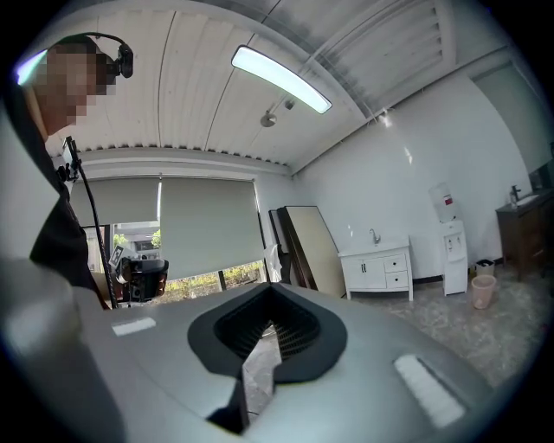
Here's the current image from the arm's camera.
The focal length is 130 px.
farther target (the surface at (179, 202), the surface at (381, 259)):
the surface at (179, 202)
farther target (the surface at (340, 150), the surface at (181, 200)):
the surface at (340, 150)
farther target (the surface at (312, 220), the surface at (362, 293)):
the surface at (312, 220)
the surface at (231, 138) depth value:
1.9 m
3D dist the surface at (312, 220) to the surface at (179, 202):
2.4 m
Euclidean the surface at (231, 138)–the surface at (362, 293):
3.4 m
